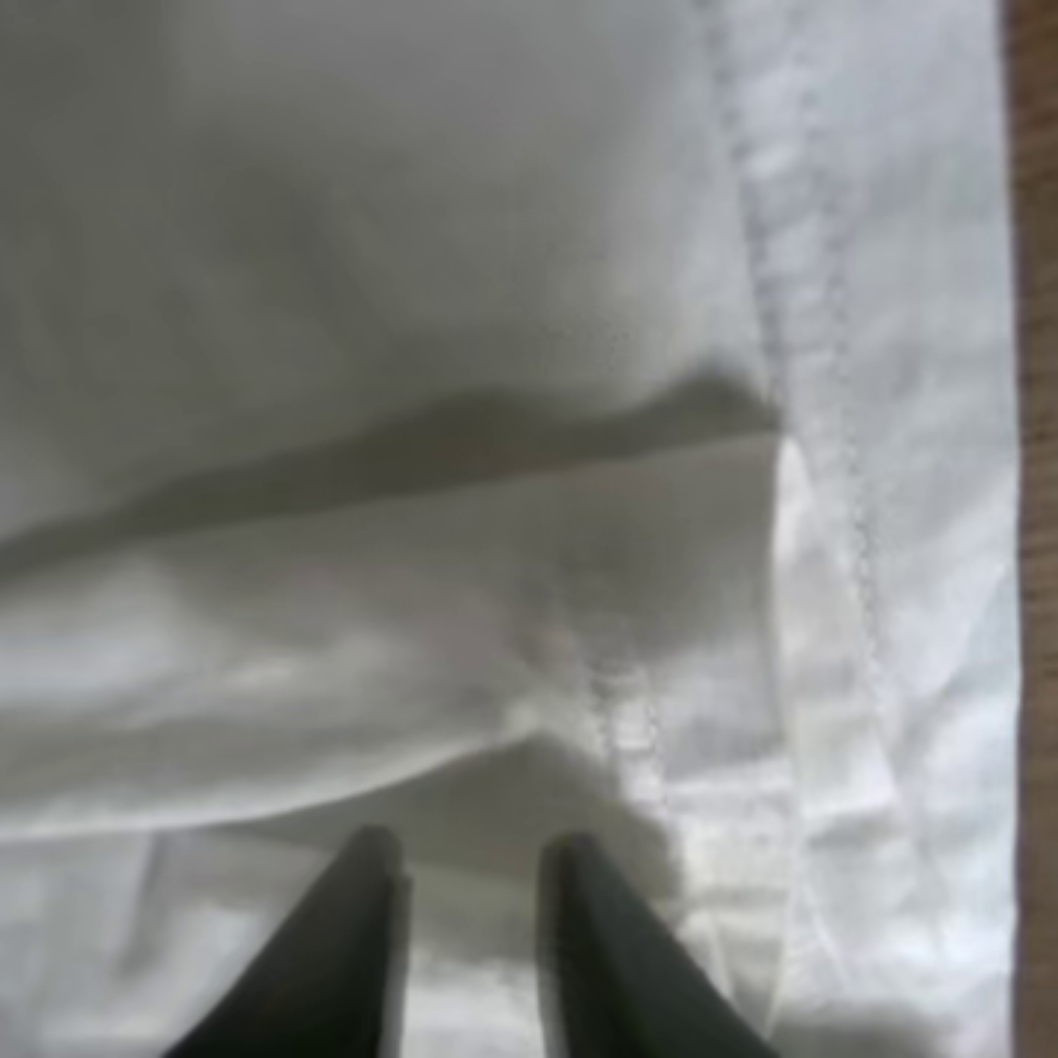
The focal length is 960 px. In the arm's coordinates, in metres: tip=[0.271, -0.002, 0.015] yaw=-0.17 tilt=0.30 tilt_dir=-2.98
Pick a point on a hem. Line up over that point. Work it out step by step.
Hem: at (627, 677)
Going straight down, the gripper lands at: (532, 706)
Offset right in the picture ≈ 0.011 m
Offset up in the picture ≈ 0.007 m
Picture right, in the arm's axes = (cos(yaw), sin(yaw)) = (cos(-0.17), sin(-0.17)) = (0.986, -0.169)
Picture up, in the arm's axes = (-sin(yaw), cos(yaw)) = (0.169, 0.986)
Move = offset right × picture right + offset up × picture up = 0.011 × (0.986, -0.169) + 0.007 × (0.169, 0.986) = (0.012, 0.005) m
New position = tip + move = (0.271, -0.002) + (0.012, 0.005) = (0.283, 0.003) m
Length of the move = √(0.012² + 0.005²) = 0.013 m
Lined up before moving (within 0.02 m)? 0.013 < 0.02, so yes
